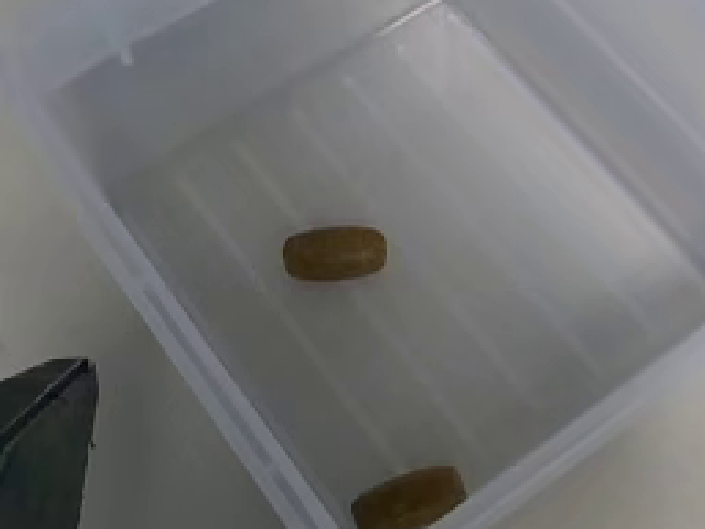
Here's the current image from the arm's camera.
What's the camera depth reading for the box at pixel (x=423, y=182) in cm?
about 18.6 cm

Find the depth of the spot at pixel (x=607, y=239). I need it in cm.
about 17.9 cm

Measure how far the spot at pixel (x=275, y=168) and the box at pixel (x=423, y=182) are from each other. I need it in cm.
about 2.6 cm

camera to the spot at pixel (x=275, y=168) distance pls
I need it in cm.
about 19.0 cm

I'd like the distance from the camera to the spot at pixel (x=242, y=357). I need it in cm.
about 17.2 cm

